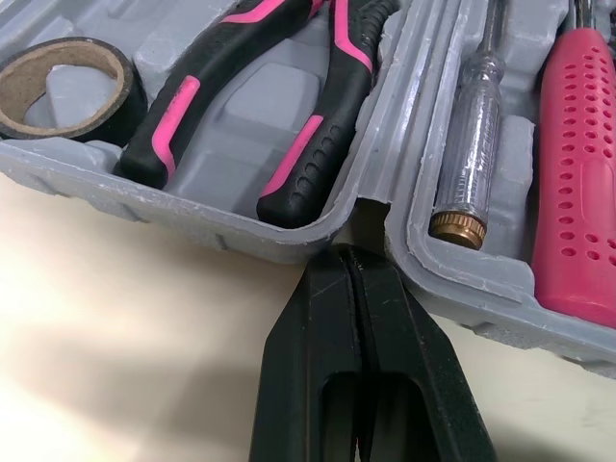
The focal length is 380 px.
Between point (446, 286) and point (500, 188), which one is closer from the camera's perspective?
point (446, 286)

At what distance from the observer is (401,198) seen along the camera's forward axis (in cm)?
8.8

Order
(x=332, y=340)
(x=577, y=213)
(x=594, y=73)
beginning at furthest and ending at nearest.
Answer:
1. (x=594, y=73)
2. (x=577, y=213)
3. (x=332, y=340)

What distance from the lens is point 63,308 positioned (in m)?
0.094

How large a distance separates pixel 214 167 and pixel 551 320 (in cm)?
8.6

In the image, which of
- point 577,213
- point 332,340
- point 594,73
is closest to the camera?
point 332,340

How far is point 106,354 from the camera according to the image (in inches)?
3.53

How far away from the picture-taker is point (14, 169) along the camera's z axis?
0.097 metres

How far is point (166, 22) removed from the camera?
0.407 feet

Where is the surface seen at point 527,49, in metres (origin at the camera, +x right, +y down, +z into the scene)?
(0.071, -0.058, 0.122)

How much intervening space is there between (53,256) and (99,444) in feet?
0.159

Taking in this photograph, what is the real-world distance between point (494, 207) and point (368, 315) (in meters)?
0.056

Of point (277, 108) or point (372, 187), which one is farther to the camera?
point (277, 108)

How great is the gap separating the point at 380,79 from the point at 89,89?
87 millimetres

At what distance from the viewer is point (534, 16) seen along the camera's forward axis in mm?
127

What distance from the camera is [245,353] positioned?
0.292 ft

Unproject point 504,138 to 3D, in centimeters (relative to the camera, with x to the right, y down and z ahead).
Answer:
(5.6, -2.6, 10.9)

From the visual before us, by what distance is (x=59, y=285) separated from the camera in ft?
0.316

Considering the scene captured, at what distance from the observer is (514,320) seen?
7.2 centimetres

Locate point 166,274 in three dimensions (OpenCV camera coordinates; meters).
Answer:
(-0.036, 0.012, 0.097)

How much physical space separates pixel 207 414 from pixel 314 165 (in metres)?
0.064

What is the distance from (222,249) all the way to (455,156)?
0.215 feet
